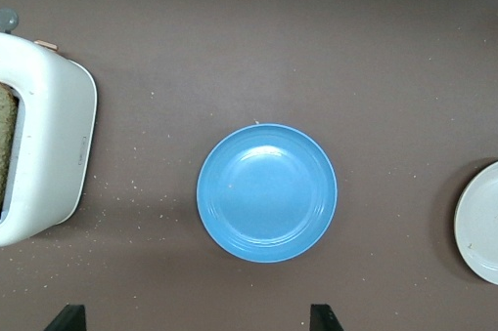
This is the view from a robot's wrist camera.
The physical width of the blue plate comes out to 19.9 cm.
